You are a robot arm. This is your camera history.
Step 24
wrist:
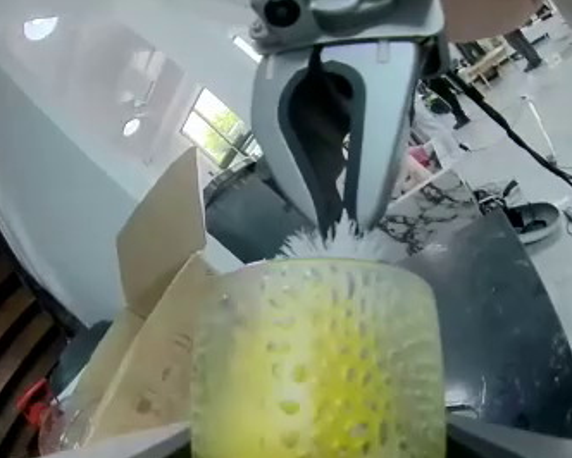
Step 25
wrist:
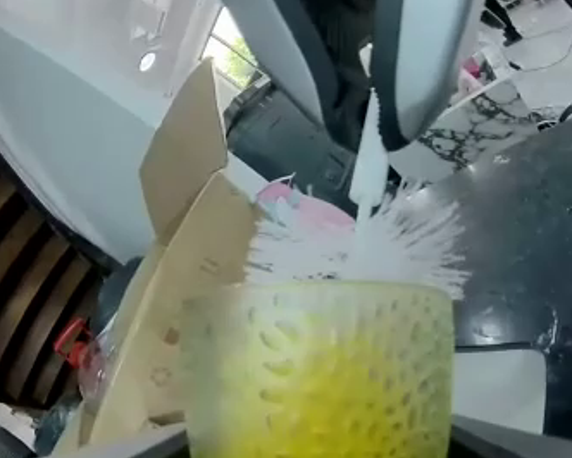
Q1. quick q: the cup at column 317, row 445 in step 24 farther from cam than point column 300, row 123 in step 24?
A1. no

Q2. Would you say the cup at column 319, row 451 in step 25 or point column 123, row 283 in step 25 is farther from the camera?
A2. Point column 123, row 283 in step 25 is more distant.

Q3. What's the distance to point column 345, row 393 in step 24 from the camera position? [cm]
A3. About 5.4 cm.

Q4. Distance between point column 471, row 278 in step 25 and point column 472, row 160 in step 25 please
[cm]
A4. That's roughly 68.9 cm.

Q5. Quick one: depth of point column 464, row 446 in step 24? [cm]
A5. Maybe 5.6 cm.

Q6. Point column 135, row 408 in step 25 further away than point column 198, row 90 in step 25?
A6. no

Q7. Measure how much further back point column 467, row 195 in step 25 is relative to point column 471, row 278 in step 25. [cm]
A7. Something like 8.7 cm.

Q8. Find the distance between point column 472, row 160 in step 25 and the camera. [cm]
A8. About 72.3 cm.

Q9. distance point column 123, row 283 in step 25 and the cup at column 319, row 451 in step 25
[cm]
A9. Approximately 131.7 cm.

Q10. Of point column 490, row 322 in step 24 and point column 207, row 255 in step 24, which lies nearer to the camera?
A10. That's point column 490, row 322 in step 24.

